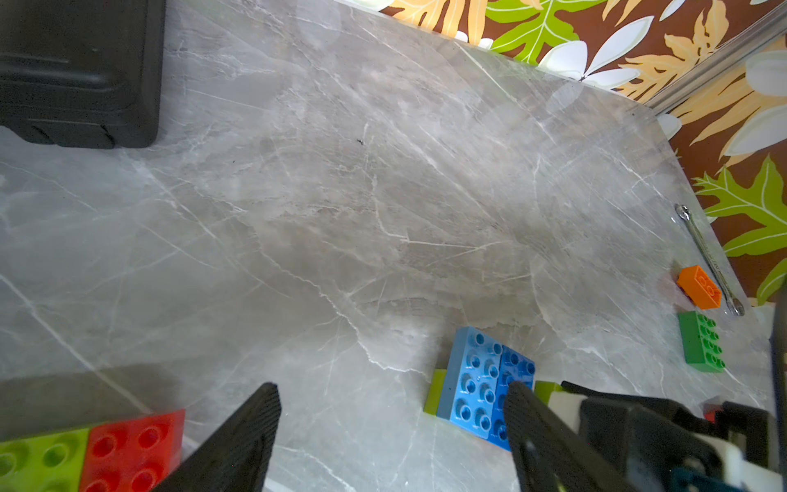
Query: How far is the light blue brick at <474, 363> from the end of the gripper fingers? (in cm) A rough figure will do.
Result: The gap between the jaw tips and the light blue brick at <474, 363> is about 13cm.
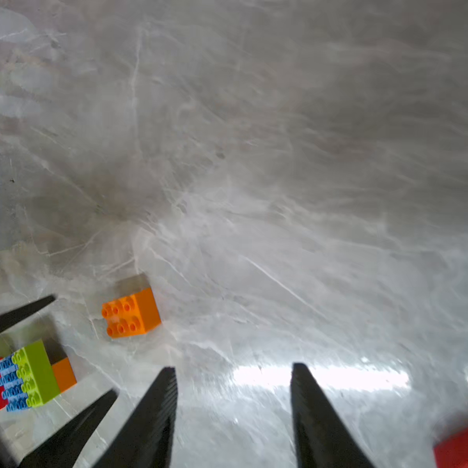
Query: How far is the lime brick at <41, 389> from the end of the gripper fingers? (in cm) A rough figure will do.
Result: The gap between the jaw tips and the lime brick at <41, 389> is about 31cm.
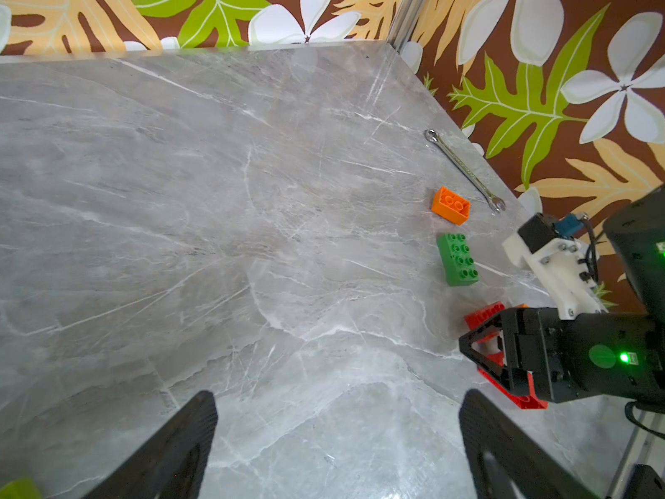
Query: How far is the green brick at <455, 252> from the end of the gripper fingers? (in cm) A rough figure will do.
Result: The gap between the jaw tips and the green brick at <455, 252> is about 31cm.
